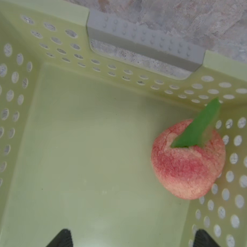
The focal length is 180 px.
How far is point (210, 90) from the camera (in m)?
0.155
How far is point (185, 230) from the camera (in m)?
0.205
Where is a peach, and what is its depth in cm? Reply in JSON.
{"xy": [187, 161], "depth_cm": 15.0}
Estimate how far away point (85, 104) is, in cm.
19.7
